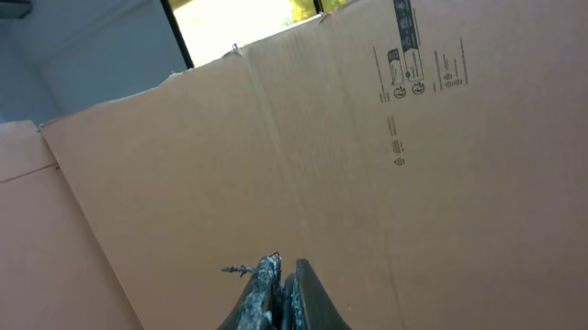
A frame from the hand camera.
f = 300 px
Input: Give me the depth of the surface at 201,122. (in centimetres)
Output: The camera is 58 cm from the surface at 201,122.
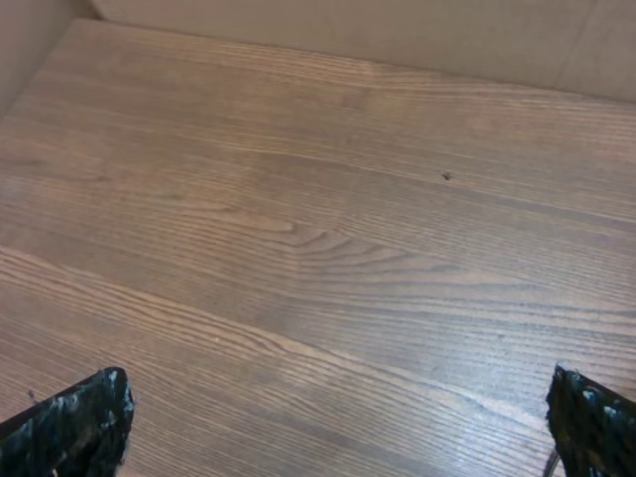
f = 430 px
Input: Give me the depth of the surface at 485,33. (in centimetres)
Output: The camera is 48 cm from the surface at 485,33.
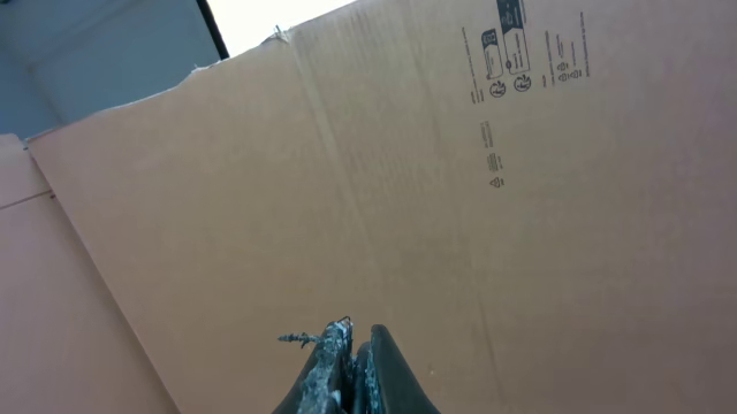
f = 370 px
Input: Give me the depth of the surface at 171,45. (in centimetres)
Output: The camera is 278 cm from the surface at 171,45.
